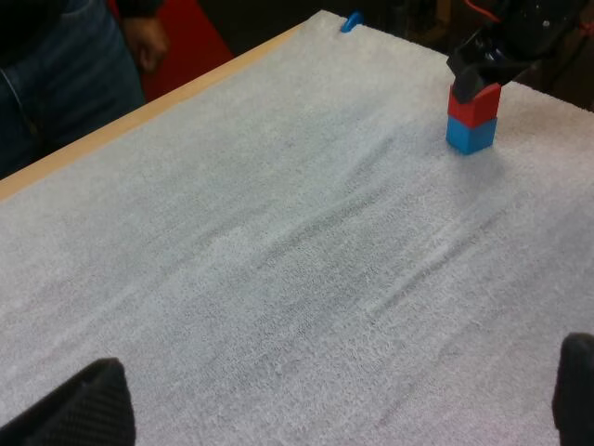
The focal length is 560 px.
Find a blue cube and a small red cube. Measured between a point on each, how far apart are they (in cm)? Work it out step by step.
Blue cube: at (467, 139), depth ≈ 65.4 cm
Small red cube: at (473, 113), depth ≈ 62.6 cm
Difference in the image plane ≈ 2.4 cm
Depth difference = 65.4 - 62.6 = 2.8 cm
Total distance = √(difference in the image plane² + depth difference²) = √(2.4² + 2.8²) = 3.7 cm
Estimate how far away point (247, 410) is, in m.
0.462
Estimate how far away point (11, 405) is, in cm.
48.3
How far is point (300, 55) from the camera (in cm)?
86.5
